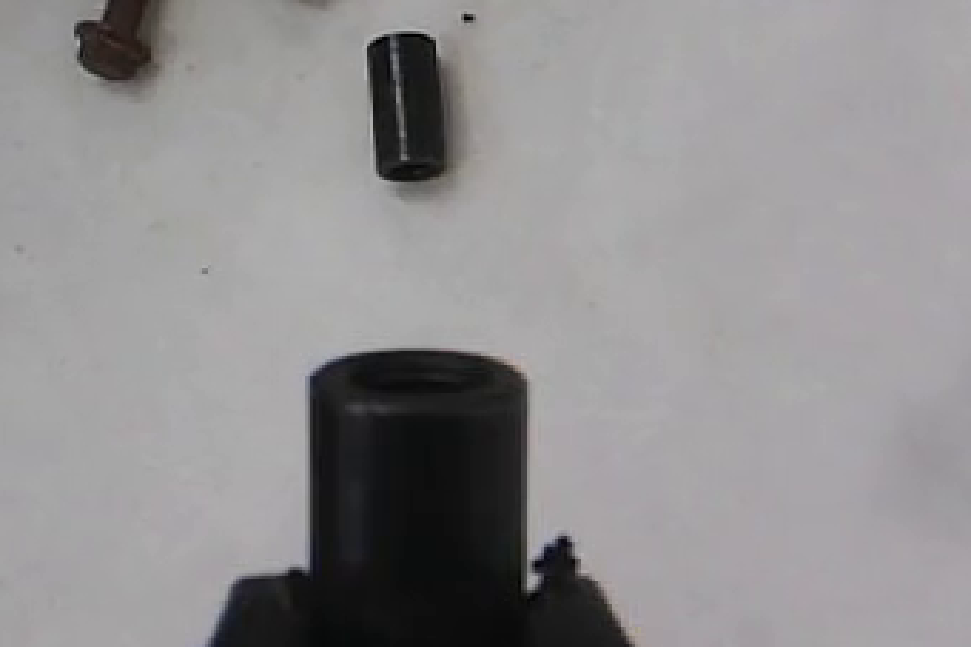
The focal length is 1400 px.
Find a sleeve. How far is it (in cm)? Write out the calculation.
Pixel: (417, 480)
Opposite edges: (311, 587), (522, 587)
Span in the image = 522 − 311 = 211 px
True span ≈ 1.7 cm
Depth = focal length × true span / span in the image = 1400 × 1.7 / 211 = 11.3 cm
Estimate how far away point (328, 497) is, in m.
0.111
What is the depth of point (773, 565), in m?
0.322
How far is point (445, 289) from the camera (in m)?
0.351
